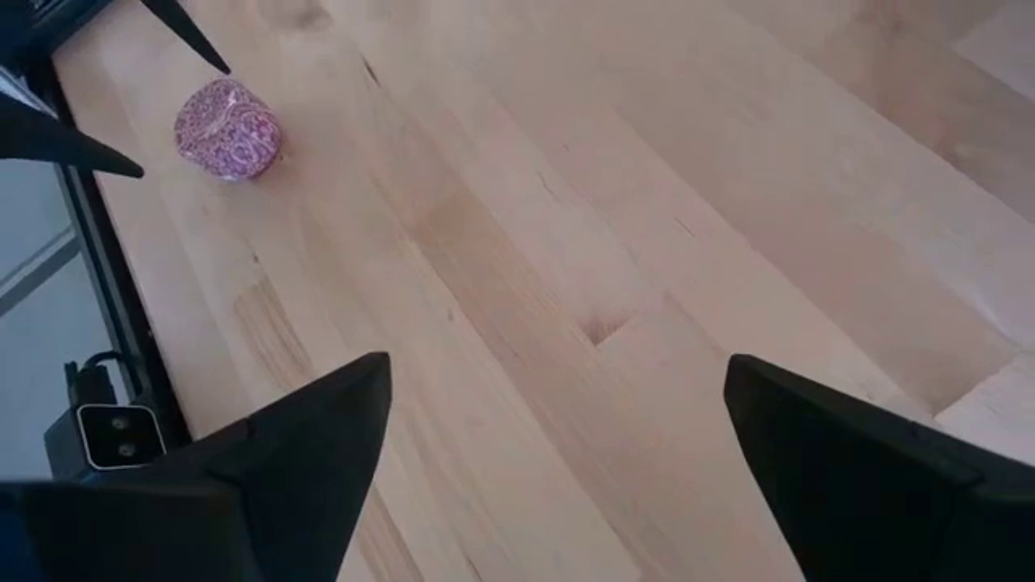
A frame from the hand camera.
Question: Give me the width of the pink holder, please.
(a) 39 mm
(b) 121 mm
(c) 69 mm
(d) 213 mm
Answer: c

Question: what is distance of the pink holder to the camera
(a) 338 mm
(b) 626 mm
Answer: a

